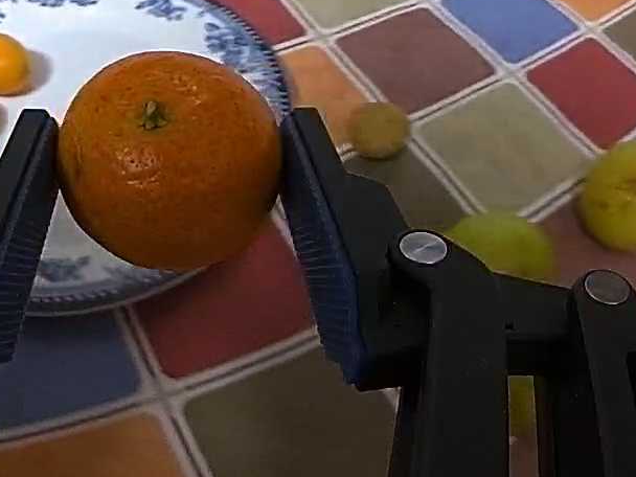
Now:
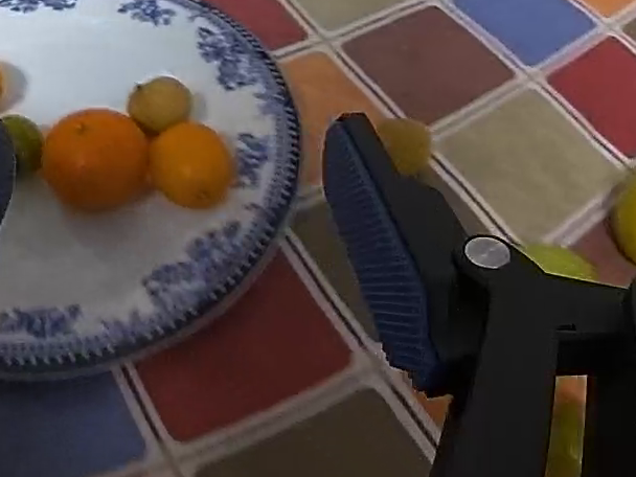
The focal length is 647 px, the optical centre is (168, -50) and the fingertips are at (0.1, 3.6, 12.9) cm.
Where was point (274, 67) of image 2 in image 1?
[273, 58]
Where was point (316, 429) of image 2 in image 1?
[294, 371]
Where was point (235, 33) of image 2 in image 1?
[239, 28]
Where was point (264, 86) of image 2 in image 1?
[262, 73]
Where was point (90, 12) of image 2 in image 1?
[110, 8]
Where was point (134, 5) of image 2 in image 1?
[150, 3]
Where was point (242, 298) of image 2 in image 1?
[234, 254]
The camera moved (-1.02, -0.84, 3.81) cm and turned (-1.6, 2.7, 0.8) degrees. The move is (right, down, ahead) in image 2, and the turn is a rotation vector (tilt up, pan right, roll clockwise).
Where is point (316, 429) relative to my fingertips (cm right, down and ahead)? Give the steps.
Match in image 1: (294, 371)
Lens distortion: too large to triangulate
Depth by eye ≈ 16.5 cm
Right of the camera ≈ 4.9 cm
Down from the camera ≈ 15.7 cm
Offset = (right, down, depth) - fingertips = (4.9, 15.7, 16.5) - (0.1, 3.6, 12.9) = (4.8, 12.1, 3.6) cm
Would closing now pinch that exact spot? no
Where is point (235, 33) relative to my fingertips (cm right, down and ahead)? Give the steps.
Match in image 1: (239, 28)
Lens distortion: small
Corrected for the turn = (239, 28) rotated by (1.6, -2.7, -0.8) degrees = (209, 9)
Disparity in x = 209 - 235 = -26 px
Pixels from centre = 209 - 168 = 41 px
Depth = (focal length * move right - pixels from centre * move ahead) / disparity = (647 * (-1.02) - 41 * 3.81) / (-26) = (-659.94 - 156.21) / (-26) = -816.15 / (-26) = 31.4 cm
Right of the camera = (x - centre x) * depth / focal length = (235 - 168) * 31.4 / 647 = 3.3 cm
Down from the camera = (y - centre y) * depth / focal length = (33 - (-50)) * 31.4 / 647 = 4.0 cm
Offset = (right, down, depth) - fingertips = (3.3, 4.0, 31.4) - (0.1, 3.6, 12.9) = (3.2, 0.4, 18.5) cm
Would closing now pinch that exact spot? no
